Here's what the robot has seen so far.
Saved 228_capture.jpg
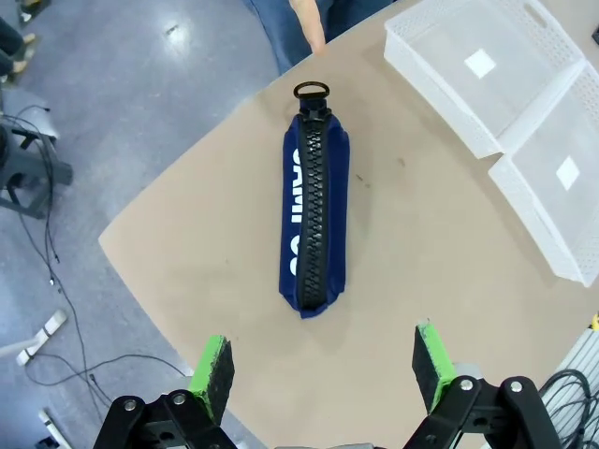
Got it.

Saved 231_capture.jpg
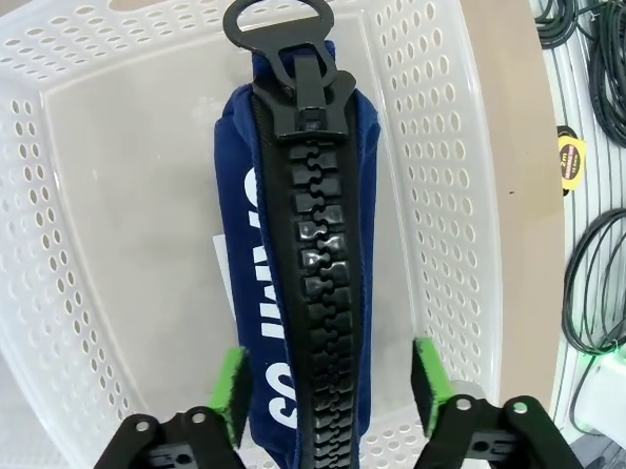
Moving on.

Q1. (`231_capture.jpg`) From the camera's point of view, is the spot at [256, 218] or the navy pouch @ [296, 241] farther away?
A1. The spot at [256, 218].

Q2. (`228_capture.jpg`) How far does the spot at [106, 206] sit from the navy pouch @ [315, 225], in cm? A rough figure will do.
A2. 133cm.

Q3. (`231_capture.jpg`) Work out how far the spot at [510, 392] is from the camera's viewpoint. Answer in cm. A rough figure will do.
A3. 26cm.

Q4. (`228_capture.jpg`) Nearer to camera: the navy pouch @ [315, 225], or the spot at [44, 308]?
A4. The navy pouch @ [315, 225].

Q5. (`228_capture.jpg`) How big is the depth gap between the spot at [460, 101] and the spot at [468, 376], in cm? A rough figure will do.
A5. 24cm.

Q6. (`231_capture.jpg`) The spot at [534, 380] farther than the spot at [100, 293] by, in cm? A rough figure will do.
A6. 8cm.

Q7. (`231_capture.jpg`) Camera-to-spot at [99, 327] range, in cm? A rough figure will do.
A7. 19cm.

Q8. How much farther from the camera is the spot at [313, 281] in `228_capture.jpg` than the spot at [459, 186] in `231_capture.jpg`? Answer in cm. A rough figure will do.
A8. 16cm.

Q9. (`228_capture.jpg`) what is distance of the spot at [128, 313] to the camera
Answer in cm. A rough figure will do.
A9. 128cm.

